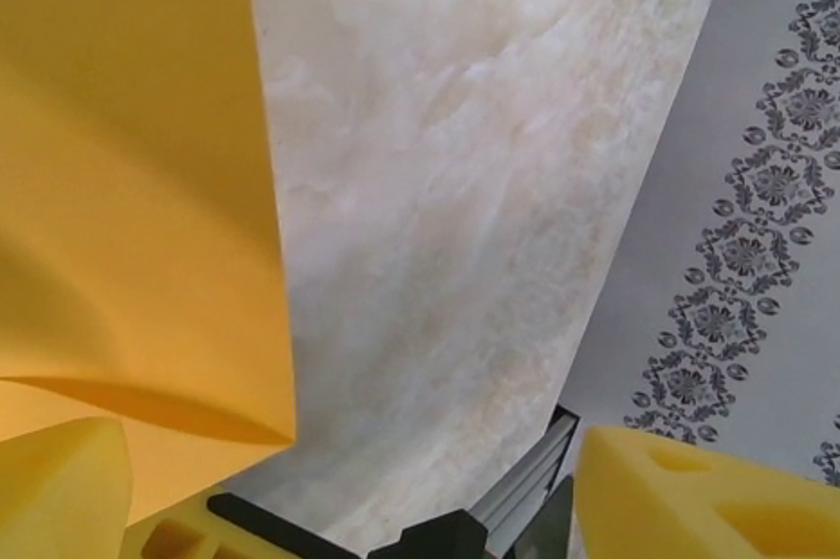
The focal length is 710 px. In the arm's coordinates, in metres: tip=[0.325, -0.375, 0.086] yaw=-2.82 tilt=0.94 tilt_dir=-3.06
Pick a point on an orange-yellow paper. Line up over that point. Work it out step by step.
Orange-yellow paper: pixel (29, 217)
Going straight down, the gripper lands at: (53, 249)
Error right in the image ≈ -0.002 m
Error up in the image ≈ 0.008 m
Image right, in the arm's axes = (cos(yaw), sin(yaw)) = (cos(-2.82), sin(-2.82)) = (-0.949, -0.316)
Image up, in the arm's axes = (-sin(yaw), cos(yaw)) = (0.316, -0.949)
Move = error right × image right + error up × image up = -0.002 × (-0.949, -0.316) + 0.008 × (0.316, -0.949) = (0.004, -0.007) m
Goal = tip + move = (0.325, -0.375) + (0.004, -0.007) = (0.329, -0.382) m
Length of the move = √(0.004² + (-0.007)²) = 0.008 m
Already lined up (within 0.02 m)? 0.008 < 0.02, so yes
